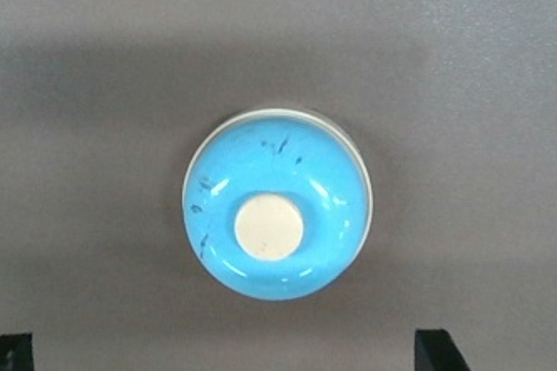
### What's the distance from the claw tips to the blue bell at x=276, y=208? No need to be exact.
Around 4 cm

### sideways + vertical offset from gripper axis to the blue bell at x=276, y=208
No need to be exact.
Right 1 cm, up 3 cm

